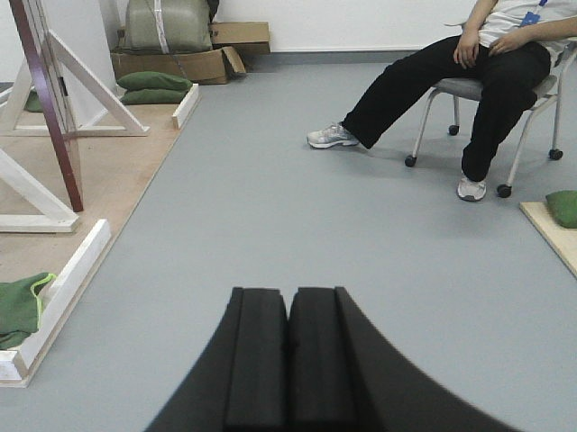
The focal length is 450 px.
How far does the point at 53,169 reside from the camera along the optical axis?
2198 mm

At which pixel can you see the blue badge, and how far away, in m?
(533, 17), 1.845 m

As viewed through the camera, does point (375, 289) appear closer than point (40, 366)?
No

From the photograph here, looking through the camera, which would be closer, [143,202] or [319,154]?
[143,202]

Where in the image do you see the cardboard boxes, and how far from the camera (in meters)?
[203, 62], 3.326 meters

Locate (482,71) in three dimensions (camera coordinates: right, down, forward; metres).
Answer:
(0.798, -0.533, 1.848)

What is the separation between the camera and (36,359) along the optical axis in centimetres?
121.2

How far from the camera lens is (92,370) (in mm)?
1194

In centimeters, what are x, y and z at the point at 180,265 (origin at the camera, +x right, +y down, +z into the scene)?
(-37.3, 22.3, 156.8)

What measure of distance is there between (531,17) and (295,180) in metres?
1.190

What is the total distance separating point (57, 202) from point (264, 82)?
2.102 metres

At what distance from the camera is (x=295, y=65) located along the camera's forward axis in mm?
3875

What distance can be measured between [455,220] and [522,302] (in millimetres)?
469

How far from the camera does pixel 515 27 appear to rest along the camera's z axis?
1.862 meters

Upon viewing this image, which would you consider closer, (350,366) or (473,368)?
(350,366)

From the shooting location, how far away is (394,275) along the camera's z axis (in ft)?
4.957

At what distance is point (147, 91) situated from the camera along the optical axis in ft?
9.786

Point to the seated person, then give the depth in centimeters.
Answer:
(436,66), 196.7 centimeters

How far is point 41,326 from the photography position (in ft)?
4.072

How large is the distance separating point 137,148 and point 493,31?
1.786 meters
